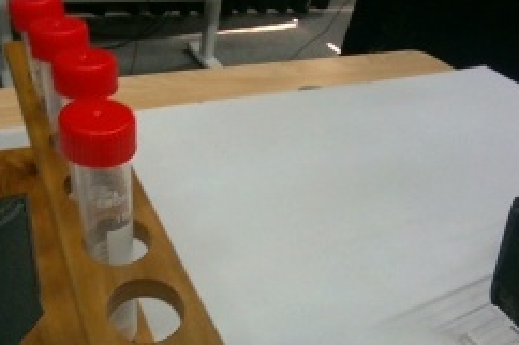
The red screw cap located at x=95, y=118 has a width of 2 cm.
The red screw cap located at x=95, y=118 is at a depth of 13 cm.
